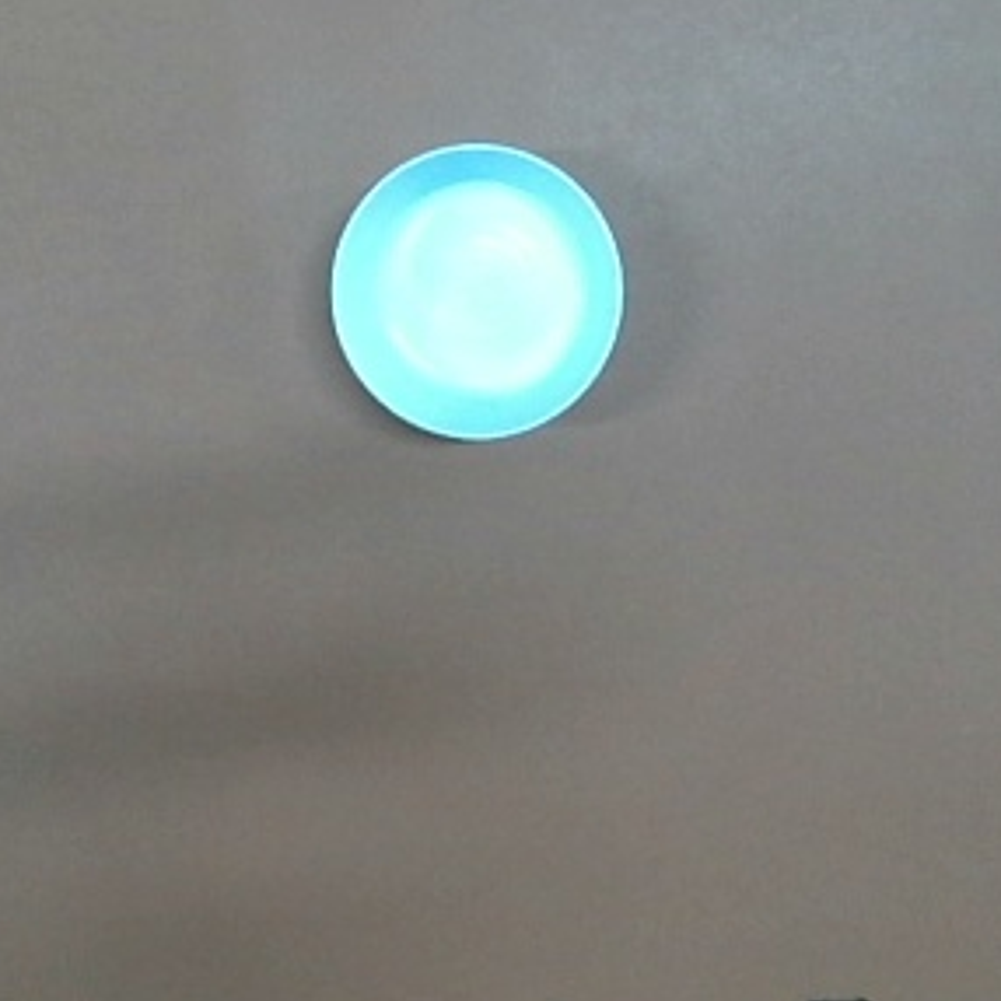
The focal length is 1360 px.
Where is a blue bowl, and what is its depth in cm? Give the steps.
Pixel: (474, 299)
Edge pixels: (477, 145), (477, 442)
Span in the image = 442 - 145 = 297 px
Actual span ~ 12.6 cm
Depth = focal length * actual span / span in the image = 1360 * 12.6 / 297 = 57.7 cm
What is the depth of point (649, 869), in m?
0.66
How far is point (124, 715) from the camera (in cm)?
64.8
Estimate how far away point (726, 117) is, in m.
0.58
